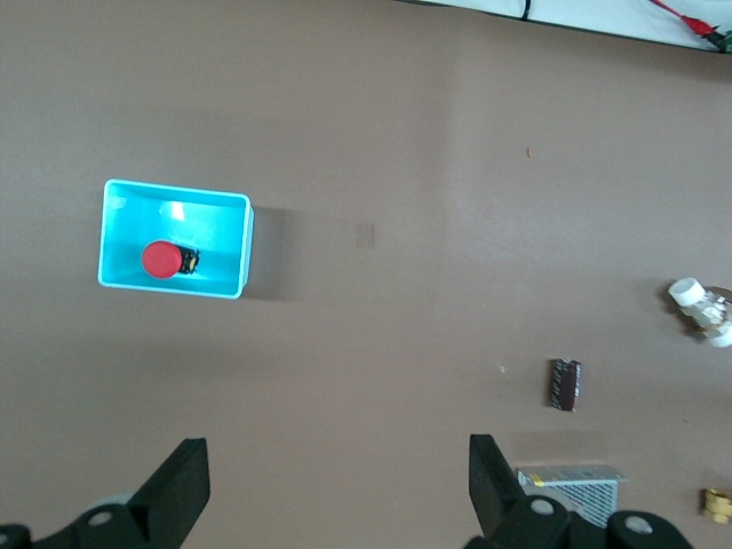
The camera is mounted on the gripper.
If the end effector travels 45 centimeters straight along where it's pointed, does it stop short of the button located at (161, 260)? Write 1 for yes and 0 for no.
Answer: 0
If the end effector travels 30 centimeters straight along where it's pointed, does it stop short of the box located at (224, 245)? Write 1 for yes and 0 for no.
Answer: 1
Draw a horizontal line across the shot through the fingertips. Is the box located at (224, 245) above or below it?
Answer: above
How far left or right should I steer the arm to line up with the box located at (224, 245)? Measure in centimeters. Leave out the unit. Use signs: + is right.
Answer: -16.5
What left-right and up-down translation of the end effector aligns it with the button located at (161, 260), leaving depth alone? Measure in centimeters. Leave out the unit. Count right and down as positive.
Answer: (-20.2, -5.7)
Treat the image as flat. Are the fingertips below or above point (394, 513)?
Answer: above
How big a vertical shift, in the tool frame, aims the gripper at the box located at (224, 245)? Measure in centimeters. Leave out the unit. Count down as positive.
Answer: -7.1
